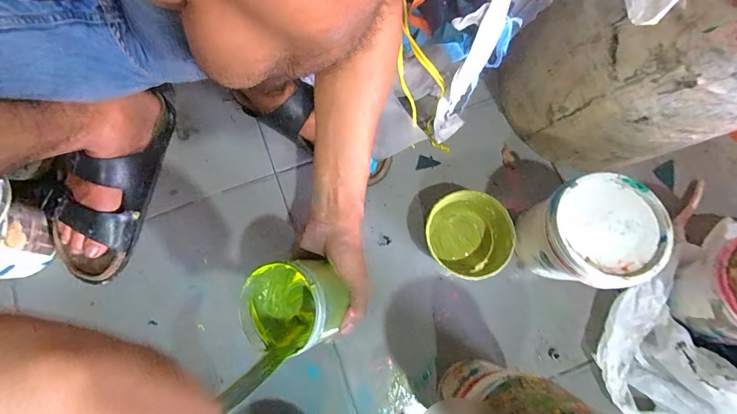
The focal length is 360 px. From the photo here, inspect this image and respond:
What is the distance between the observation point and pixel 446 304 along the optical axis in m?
0.516

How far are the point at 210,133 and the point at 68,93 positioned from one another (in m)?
0.231

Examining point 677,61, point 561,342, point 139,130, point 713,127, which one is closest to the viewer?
point 677,61

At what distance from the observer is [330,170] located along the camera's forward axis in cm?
38.6

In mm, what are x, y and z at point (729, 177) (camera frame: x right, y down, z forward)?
(550, -45, 595)

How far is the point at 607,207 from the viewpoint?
432 mm

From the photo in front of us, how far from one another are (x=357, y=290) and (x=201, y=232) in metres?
0.270

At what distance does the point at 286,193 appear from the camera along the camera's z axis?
0.539m

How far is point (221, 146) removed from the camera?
54.3 centimetres

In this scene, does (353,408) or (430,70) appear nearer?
(430,70)

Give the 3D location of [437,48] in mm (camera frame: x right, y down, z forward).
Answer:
(75, -177, 406)

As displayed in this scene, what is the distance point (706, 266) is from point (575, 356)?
0.615 feet

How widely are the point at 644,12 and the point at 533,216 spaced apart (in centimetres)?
24.8

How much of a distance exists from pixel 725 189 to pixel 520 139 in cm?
32.3

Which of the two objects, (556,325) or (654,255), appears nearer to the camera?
(654,255)

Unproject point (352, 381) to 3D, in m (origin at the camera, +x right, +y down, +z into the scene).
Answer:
(-0.024, 0.238, 0.499)

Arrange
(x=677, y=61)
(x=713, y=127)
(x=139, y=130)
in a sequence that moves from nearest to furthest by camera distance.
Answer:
(x=677, y=61)
(x=713, y=127)
(x=139, y=130)

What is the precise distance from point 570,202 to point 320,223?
28.3cm

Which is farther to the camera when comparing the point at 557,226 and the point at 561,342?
the point at 561,342

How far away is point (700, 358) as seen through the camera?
475 millimetres

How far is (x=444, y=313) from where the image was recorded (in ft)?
1.680

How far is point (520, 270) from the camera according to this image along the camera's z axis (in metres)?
0.540

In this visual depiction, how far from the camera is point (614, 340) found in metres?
0.504
